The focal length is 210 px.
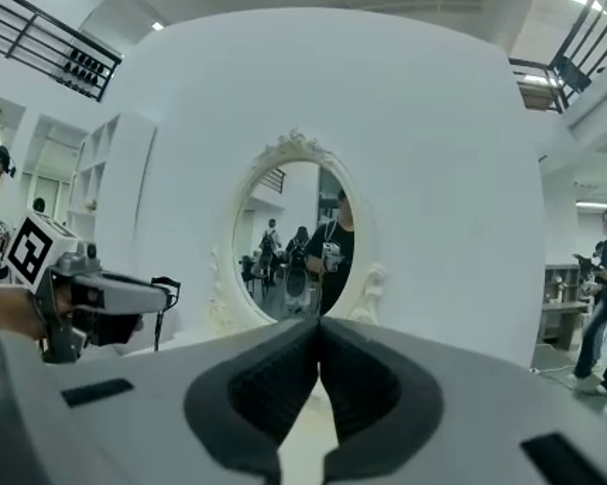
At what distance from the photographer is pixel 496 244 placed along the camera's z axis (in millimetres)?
481

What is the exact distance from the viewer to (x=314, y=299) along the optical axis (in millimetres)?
695

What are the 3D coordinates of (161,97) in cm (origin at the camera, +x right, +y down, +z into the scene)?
(-102.6, -97.8, 115.2)

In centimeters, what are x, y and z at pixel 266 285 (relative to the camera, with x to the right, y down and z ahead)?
(-13.6, 15.8, 77.6)

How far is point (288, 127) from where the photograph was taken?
2.414ft

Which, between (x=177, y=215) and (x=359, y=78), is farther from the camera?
(x=177, y=215)

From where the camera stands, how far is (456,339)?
1.700ft

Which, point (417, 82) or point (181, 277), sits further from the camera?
point (181, 277)

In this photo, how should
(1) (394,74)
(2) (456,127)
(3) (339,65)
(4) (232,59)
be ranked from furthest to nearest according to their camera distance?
(4) (232,59) > (3) (339,65) > (1) (394,74) > (2) (456,127)

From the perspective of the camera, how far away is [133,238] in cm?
112.0

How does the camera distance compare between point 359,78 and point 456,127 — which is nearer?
point 456,127

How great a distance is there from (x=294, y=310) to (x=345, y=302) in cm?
19.9

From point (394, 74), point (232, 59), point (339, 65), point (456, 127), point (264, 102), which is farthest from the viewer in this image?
point (232, 59)

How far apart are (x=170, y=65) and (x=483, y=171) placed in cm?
209.4

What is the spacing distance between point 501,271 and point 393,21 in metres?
1.067

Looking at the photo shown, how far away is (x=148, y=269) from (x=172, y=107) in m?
0.984

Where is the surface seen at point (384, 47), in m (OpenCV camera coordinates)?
(0.312, -0.764, 0.595)

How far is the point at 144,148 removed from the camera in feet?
3.595

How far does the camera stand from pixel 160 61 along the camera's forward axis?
4.199 ft

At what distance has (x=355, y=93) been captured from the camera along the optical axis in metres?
0.639

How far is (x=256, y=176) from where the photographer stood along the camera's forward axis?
0.755m

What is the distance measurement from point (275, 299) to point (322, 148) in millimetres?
542

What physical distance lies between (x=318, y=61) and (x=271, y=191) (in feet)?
1.949
